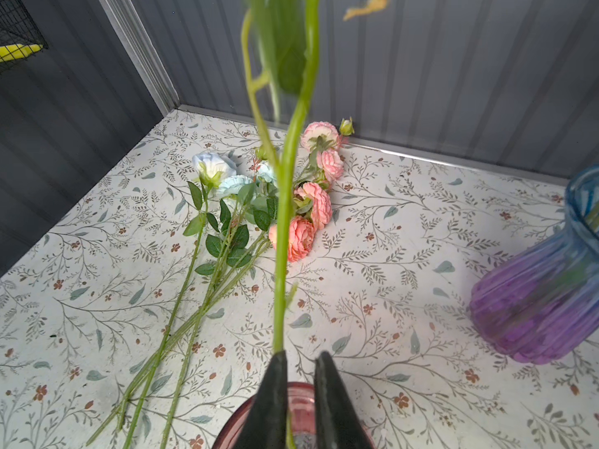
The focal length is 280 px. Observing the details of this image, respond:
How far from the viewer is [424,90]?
1.572ft

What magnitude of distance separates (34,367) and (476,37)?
2.608ft

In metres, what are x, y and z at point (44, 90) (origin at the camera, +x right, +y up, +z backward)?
(-0.505, 0.250, -0.540)

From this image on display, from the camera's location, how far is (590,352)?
340mm

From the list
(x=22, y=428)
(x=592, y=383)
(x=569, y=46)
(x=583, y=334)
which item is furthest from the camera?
(x=22, y=428)

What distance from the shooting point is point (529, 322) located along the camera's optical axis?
0.29m

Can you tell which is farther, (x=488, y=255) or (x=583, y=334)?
(x=488, y=255)

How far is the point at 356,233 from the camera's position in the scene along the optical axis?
470mm

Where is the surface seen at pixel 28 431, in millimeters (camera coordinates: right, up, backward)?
(-355, -254, -380)

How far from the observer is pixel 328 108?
59.5cm

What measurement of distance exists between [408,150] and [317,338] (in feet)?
1.26

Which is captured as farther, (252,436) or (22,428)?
(22,428)

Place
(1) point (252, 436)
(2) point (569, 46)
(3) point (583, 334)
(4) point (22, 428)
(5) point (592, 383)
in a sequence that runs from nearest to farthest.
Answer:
1. (1) point (252, 436)
2. (3) point (583, 334)
3. (5) point (592, 383)
4. (2) point (569, 46)
5. (4) point (22, 428)

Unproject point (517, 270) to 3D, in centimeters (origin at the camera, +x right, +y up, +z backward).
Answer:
(22.8, -4.5, -29.0)

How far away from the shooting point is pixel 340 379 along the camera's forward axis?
82mm

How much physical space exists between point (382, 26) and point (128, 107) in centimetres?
63.4

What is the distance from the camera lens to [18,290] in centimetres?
49.9

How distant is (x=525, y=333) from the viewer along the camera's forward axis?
299mm

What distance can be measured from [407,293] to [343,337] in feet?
0.37

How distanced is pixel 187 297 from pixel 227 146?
13.12 inches

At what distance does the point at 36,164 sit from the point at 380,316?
2.340 ft

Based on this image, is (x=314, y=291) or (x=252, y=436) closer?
(x=252, y=436)

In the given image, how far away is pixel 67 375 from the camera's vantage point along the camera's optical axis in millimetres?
410
